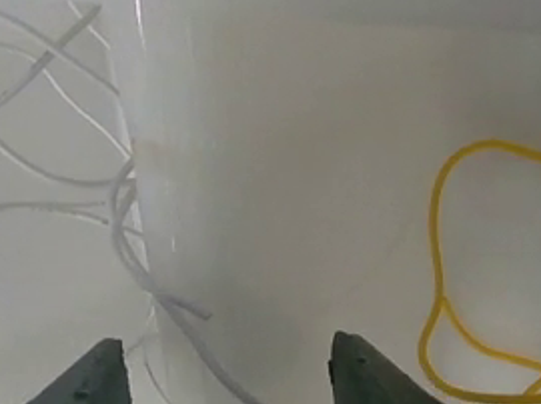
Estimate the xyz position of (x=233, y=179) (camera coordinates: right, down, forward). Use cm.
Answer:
(-0.6, -0.4, 12.6)

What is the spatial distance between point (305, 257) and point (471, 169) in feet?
0.180

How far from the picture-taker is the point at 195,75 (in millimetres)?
120

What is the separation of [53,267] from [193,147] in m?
0.141

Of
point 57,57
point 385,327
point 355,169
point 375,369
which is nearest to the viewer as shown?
point 375,369

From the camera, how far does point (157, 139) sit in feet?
0.416

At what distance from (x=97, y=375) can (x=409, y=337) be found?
0.098 m

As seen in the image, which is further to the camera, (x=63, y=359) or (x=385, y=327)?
(x=63, y=359)

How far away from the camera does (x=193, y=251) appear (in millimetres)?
131

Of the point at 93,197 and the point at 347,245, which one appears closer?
the point at 347,245

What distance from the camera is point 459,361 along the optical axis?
19.9 cm

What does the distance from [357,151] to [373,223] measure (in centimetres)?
1.9

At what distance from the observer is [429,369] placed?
0.663 feet

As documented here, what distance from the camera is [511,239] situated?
7.03 inches

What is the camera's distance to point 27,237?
23.9 cm

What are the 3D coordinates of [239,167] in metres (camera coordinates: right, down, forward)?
(-0.005, -0.005, 0.126)

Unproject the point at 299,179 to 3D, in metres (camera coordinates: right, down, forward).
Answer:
(0.005, -0.004, 0.136)

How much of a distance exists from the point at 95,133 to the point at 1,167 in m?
0.035

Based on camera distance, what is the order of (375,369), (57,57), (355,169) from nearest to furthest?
(375,369) → (355,169) → (57,57)

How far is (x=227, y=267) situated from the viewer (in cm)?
13.1

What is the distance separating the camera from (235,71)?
0.120 meters

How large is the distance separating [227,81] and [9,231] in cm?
13.7

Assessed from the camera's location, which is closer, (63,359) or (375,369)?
(375,369)
